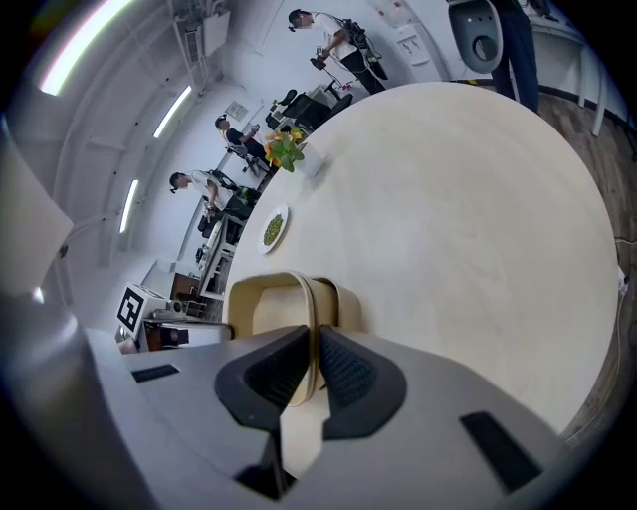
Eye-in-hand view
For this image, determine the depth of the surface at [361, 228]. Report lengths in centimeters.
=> 20.2 cm.
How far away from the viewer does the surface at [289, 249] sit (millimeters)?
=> 318 mm.
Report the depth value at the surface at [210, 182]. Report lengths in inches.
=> 70.3 in.
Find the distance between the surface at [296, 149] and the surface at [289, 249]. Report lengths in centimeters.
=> 22.2 cm.
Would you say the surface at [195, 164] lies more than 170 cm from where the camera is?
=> Yes.
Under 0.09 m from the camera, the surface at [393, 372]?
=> Yes.
